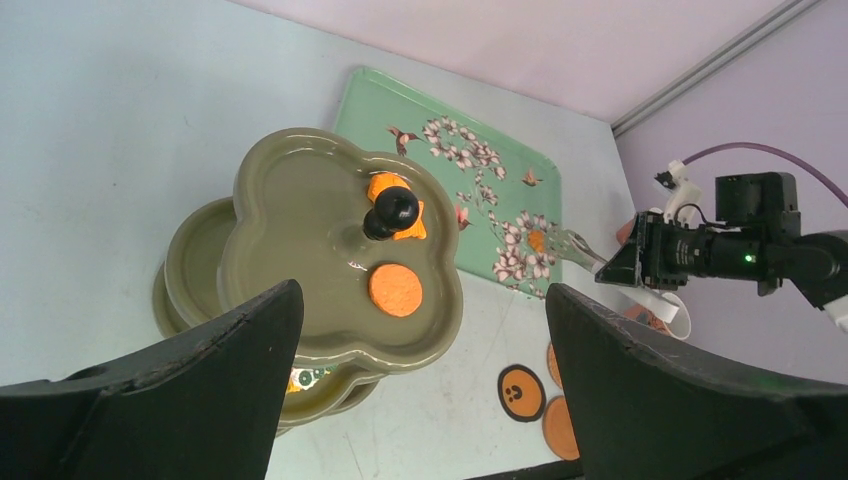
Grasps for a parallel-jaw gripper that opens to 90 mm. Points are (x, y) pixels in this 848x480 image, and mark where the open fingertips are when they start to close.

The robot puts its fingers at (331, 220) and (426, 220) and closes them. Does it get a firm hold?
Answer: Yes

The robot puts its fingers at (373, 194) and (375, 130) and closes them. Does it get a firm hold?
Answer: No

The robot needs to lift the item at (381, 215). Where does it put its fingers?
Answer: [[356, 194], [408, 249]]

